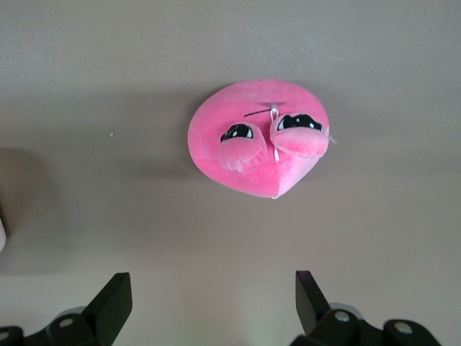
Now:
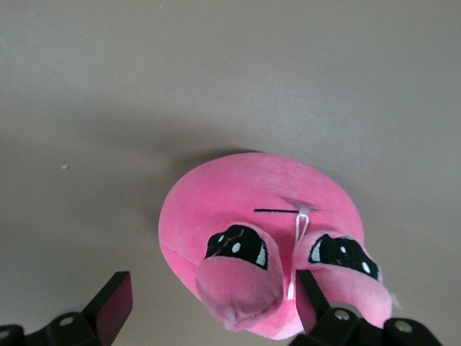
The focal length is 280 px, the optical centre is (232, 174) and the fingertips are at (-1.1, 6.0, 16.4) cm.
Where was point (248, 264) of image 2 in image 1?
[242, 138]
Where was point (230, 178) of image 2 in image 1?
[225, 102]
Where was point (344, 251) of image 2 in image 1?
[298, 121]
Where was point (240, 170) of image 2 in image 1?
[230, 95]
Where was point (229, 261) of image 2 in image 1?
[232, 140]
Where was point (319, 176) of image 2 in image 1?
[285, 85]
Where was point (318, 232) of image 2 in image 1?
[283, 115]
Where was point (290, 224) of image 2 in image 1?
[268, 117]
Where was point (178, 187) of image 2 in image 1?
[194, 119]
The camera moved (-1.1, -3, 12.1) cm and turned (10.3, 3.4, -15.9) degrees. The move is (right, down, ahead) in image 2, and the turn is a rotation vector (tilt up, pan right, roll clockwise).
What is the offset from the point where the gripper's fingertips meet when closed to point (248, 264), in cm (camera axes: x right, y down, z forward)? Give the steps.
Match in image 1: (242, 138)
Lens distortion: small
With the camera's turn undone = (242, 138) rotated by (-10.3, -3.4, 15.9) degrees = (228, 190)
Disparity in y = 190 - 264 = -74 px
Pixels from centre = 190 - 174 = 16 px
Depth = (focal length * move down - pixels from centre * move ahead) / disparity = (280 * (-3) - 16 * 12.1) / (-74) = (-840 - 193.6) / (-74) = -1033.6 / (-74) = 14.0 cm
Right of the camera = (x - centre x) * depth / focal length = (248 - 232) * 14.0 / 280 = 0.8 cm
Down from the camera = (y - centre y) * depth / focal length = (264 - 174) * 14.0 / 280 = 4.5 cm
Offset = (right, down, depth) - fingertips = (0.8, 4.5, 14.0) - (-1.1, 6.0, 16.4) = (1.9, -1.5, -2.4) cm
If I closed now, would that point be between the fingertips? maybe
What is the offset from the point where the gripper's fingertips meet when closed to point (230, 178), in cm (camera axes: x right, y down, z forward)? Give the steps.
Match in image 1: (225, 102)
Lens distortion: small
With the camera's turn undone = (225, 102) rotated by (-10.3, -3.4, 15.9) degrees = (222, 152)
Disparity in y = 152 - 178 = -26 px
Pixels from centre = 152 - 174 = -22 px
Depth = (focal length * move down - pixels from centre * move ahead) / disparity = (280 * (-3) - (-22) * 12.1) / (-26) = (-840 - (-266.2)) / (-26) = -573.8 / (-26) = 22.1 cm
Right of the camera = (x - centre x) * depth / focal length = (230 - 232) * 22.1 / 280 = -0.2 cm
Down from the camera = (y - centre y) * depth / focal length = (178 - 174) * 22.1 / 280 = 0.3 cm
Offset = (right, down, depth) - fingertips = (-0.2, 0.3, 22.1) - (-1.1, 6.0, 16.4) = (0.9, -5.7, 5.7) cm
If I closed now, would that point be between the fingertips? no
